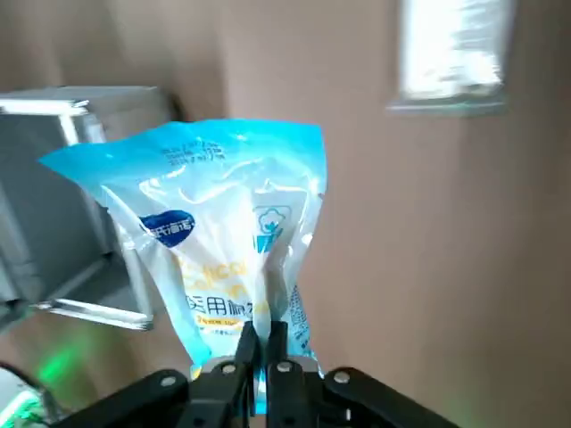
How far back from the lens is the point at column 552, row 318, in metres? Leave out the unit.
0.38
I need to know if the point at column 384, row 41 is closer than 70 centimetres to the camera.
yes
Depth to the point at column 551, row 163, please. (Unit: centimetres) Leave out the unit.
31
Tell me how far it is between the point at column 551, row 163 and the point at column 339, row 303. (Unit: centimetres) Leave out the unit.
27
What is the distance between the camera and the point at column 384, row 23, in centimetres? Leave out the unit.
30
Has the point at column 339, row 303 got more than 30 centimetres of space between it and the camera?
yes
